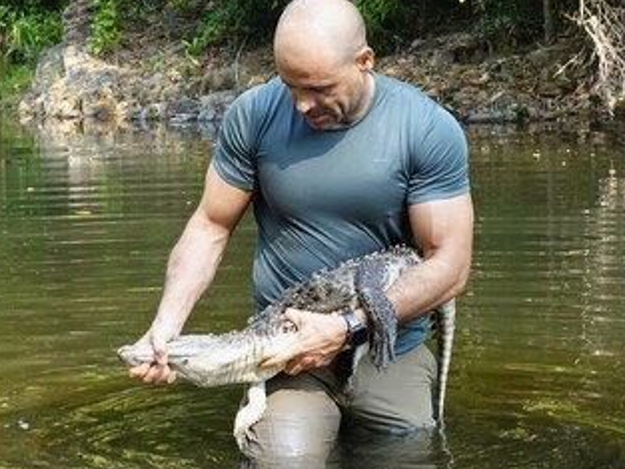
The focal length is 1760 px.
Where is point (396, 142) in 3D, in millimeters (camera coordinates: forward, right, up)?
(5589, 265, 291)

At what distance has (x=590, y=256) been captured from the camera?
10.8 metres

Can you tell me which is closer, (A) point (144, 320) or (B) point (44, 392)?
(B) point (44, 392)

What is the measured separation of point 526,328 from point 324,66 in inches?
146

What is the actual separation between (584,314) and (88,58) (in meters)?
19.2

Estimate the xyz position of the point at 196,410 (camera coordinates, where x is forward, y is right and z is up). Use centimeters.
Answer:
(707, -47, -71)

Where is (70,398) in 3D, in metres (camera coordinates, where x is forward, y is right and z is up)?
(7.36, -1.02, -0.69)

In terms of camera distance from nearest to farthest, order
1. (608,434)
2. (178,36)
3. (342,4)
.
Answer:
(342,4), (608,434), (178,36)

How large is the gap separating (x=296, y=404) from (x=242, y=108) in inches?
39.3

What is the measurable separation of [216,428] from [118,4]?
71.3ft

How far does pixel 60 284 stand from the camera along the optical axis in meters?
10.3

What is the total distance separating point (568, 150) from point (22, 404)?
10855mm

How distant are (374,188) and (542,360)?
2.63 meters

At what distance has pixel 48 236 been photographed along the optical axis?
12.4 metres

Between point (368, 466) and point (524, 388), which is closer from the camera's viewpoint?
point (368, 466)

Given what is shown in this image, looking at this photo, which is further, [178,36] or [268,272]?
[178,36]

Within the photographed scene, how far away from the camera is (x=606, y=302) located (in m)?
9.36

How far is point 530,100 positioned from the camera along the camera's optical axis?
70.6 ft

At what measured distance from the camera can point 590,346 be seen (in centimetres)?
829

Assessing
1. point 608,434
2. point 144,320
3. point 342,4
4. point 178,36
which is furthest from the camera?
point 178,36

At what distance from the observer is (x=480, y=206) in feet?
43.3

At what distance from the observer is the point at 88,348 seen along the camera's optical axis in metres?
8.43

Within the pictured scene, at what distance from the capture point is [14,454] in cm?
639
